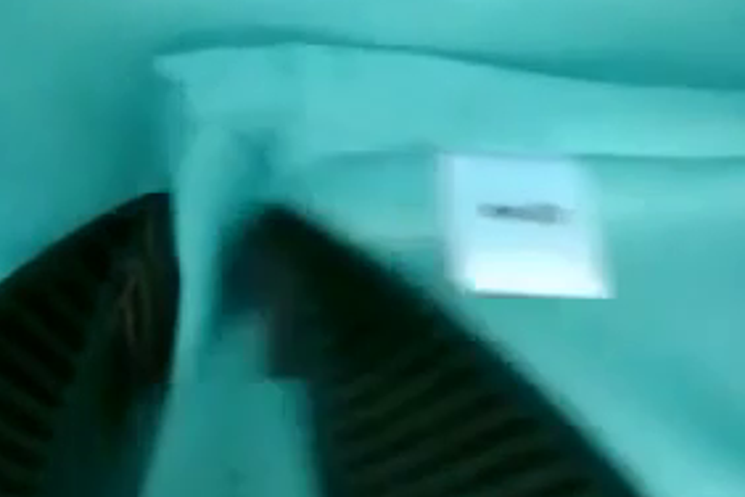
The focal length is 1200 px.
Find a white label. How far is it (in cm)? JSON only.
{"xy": [527, 228], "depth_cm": 14.1}
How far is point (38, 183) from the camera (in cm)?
13.9
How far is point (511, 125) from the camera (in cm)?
14.1
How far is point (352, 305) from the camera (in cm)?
11.2
